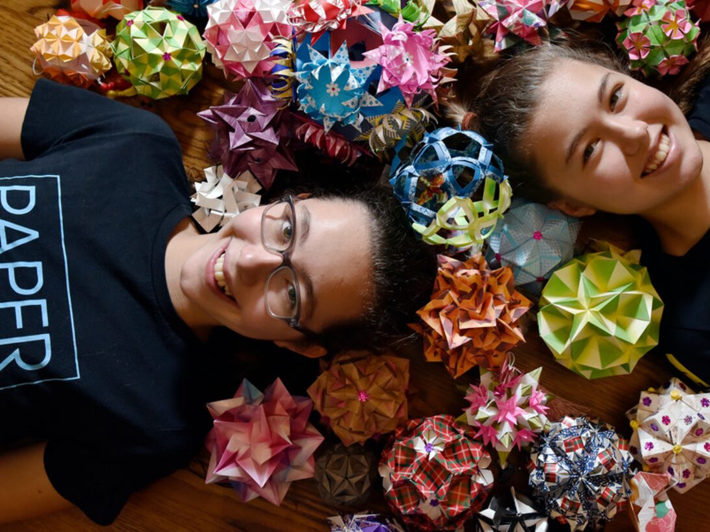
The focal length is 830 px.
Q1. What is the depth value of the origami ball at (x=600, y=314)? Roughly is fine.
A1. 803 mm.

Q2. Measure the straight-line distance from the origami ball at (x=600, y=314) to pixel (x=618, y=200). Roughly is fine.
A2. 113 mm.

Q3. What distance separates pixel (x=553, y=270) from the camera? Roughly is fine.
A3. 832 mm.

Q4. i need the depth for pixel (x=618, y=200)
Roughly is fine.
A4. 777 mm.

